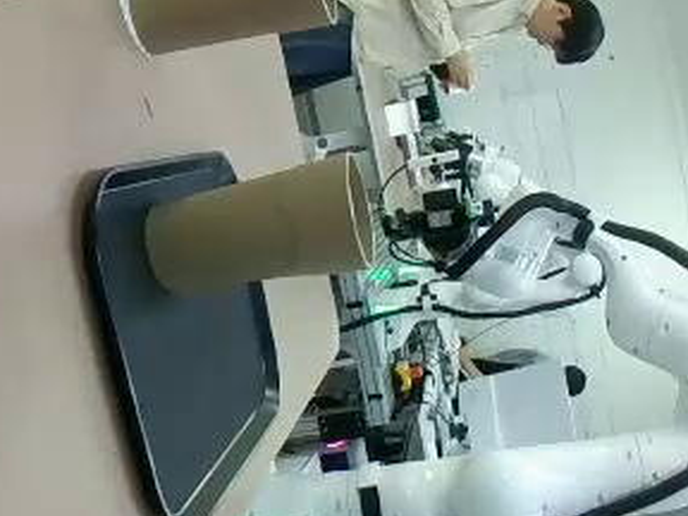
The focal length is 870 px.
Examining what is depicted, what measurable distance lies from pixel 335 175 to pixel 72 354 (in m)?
0.216

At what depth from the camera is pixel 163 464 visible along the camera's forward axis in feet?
1.950

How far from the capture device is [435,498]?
1046 mm

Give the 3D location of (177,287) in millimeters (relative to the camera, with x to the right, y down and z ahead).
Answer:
(-125, 22, 644)

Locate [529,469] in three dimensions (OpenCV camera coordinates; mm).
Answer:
(226, 255, 1014)

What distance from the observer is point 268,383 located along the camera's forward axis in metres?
0.887

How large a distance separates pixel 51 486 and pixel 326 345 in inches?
31.50

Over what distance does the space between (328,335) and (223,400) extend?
50.6 cm

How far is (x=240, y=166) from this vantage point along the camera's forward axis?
3.110 ft

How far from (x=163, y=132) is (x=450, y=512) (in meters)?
0.594

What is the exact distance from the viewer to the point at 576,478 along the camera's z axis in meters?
1.004

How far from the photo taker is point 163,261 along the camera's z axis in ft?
2.052

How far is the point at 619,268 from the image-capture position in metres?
1.185

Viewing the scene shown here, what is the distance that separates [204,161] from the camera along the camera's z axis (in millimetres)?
769

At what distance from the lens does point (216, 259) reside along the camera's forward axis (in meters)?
0.614

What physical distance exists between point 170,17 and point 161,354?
268 millimetres

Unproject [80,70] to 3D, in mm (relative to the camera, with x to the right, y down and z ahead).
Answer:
(-180, -130, 567)
